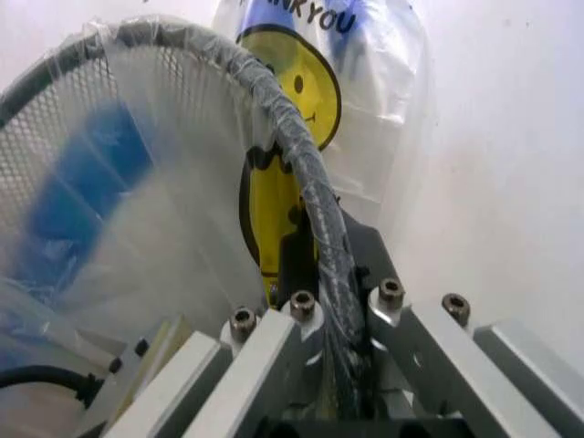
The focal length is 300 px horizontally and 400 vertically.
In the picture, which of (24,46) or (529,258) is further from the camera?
(24,46)

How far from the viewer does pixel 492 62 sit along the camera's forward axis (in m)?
0.34

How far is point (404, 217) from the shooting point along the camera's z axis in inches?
15.36

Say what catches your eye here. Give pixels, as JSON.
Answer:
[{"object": "garbage bag", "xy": [109, 236]}]

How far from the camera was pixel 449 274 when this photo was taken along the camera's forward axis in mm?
398

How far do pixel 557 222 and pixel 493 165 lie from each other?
0.09m

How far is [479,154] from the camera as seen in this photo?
35.7 cm

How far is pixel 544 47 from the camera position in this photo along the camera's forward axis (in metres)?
0.32

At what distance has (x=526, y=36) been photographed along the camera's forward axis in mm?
326

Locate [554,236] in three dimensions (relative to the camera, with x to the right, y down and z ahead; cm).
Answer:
(31.9, 1.4, 35.4)

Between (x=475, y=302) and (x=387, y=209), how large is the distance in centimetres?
15.8

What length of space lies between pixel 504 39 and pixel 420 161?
132 millimetres

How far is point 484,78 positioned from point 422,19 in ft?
0.30

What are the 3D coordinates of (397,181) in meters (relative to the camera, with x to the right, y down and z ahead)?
(0.135, -0.038, 0.372)

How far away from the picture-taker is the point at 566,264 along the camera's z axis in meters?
0.36

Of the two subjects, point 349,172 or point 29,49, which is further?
point 29,49

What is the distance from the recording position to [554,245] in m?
0.36
